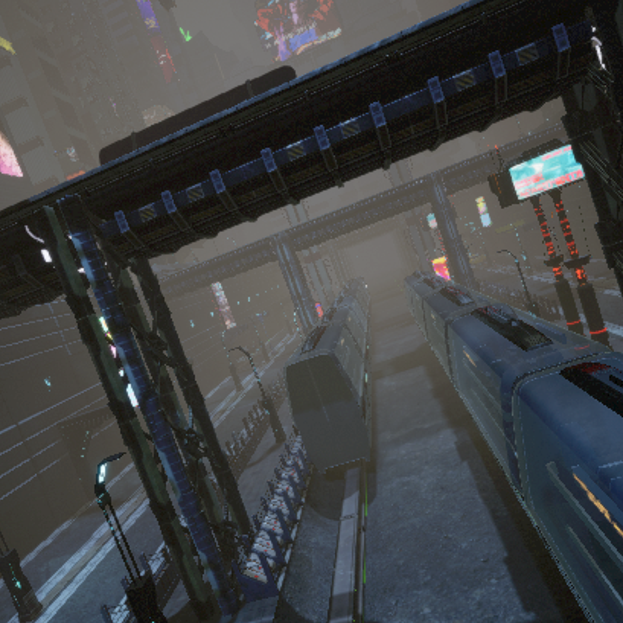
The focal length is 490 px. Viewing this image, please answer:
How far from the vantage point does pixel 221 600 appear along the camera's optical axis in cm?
1322

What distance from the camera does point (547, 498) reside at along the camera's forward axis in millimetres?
9817

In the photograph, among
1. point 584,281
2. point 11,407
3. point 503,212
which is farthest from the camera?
point 503,212

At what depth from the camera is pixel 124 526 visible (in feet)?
73.2

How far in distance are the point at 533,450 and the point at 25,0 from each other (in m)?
95.1

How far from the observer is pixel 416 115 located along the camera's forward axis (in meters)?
11.3

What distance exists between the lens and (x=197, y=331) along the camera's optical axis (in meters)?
52.0

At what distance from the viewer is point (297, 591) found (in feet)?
46.3

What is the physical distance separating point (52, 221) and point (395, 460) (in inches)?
656

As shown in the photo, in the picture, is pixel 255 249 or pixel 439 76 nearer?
pixel 439 76

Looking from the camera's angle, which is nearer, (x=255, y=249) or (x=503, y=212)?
(x=255, y=249)

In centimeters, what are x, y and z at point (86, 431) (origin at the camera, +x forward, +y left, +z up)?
(2753, 1298, -692)

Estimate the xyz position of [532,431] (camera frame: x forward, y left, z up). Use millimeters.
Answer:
(9686, -4331, -2374)

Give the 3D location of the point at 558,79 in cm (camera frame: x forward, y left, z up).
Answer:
(1101, -543, 511)

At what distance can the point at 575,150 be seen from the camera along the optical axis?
13234 millimetres

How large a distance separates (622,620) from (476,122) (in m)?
10.4

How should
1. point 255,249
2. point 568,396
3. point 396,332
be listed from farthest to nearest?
point 396,332 → point 255,249 → point 568,396

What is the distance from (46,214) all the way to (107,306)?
9.29ft

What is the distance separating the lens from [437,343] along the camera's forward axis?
26.2 m

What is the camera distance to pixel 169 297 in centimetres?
4439

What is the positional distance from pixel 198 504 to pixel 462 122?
38.8ft

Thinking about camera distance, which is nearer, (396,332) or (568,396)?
(568,396)

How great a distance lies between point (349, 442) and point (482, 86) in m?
14.0
